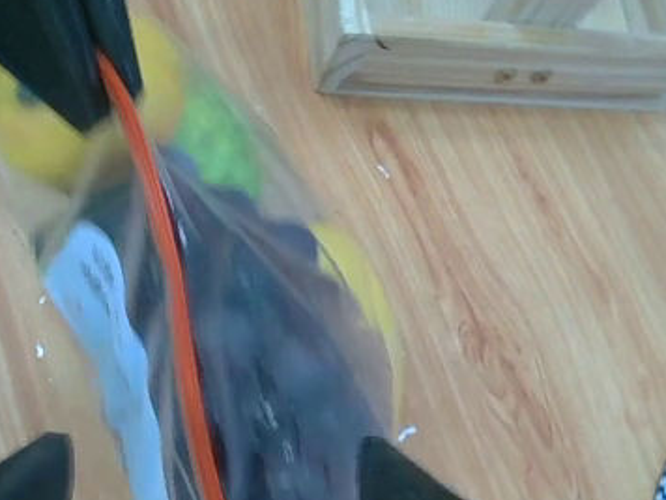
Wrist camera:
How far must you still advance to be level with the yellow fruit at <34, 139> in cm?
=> 9.5
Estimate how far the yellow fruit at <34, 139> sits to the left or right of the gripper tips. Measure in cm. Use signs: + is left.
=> +5.2
